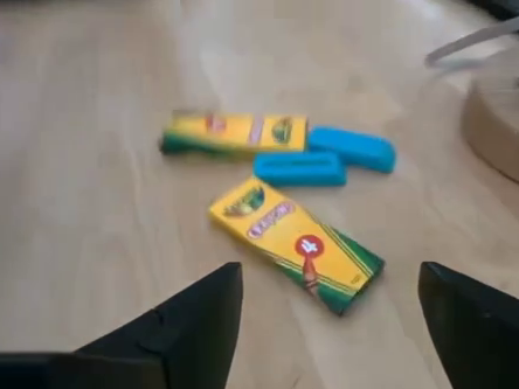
[request] If this image were split down the middle into two tiles, which tile would hold the blue eraser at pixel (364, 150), left or right?
[reply] Right.
[request] Where should a highlight box go to cover the blue eraser, left or right?
[reply] Right.
